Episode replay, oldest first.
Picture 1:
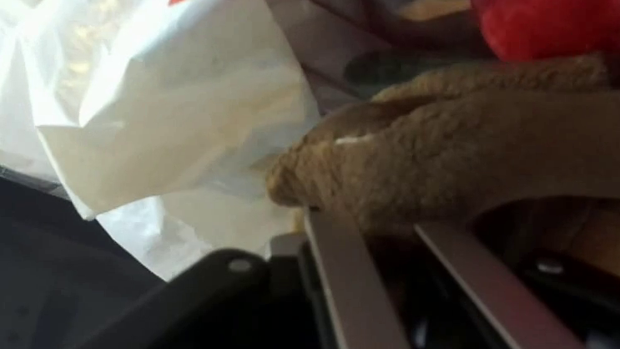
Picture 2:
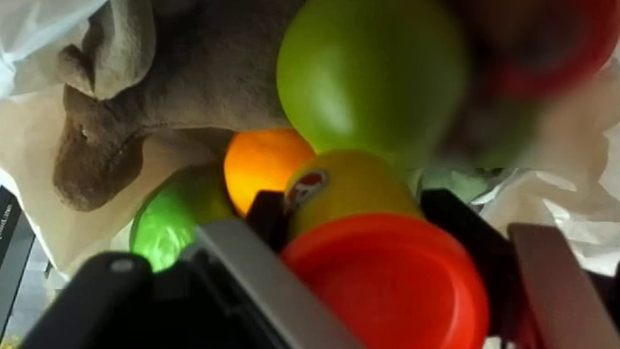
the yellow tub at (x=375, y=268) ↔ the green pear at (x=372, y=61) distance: 85 millimetres.
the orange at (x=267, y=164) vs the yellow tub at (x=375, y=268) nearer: The yellow tub.
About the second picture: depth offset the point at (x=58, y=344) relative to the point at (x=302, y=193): -59 millimetres.
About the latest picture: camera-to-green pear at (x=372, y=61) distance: 192 millimetres.
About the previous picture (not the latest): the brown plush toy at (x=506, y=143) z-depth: 132 millimetres.
